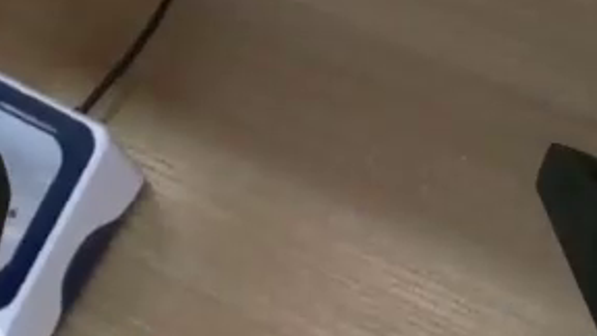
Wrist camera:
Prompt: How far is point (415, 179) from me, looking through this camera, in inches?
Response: 13.3 in

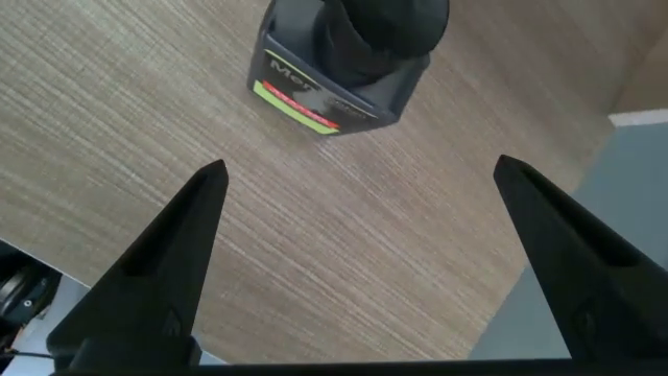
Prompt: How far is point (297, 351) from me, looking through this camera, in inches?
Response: 9.4 in

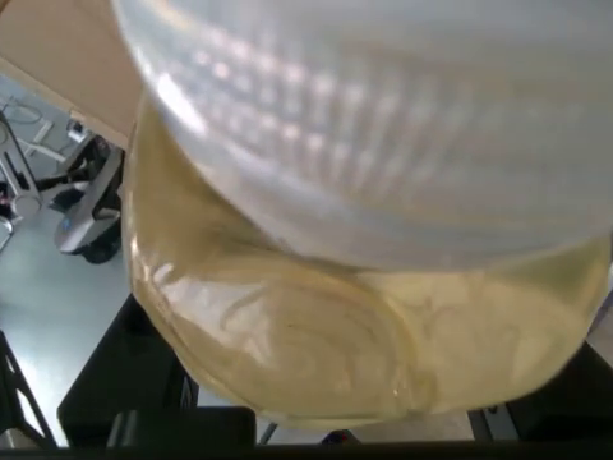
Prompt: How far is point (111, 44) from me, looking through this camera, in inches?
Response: 23.4 in

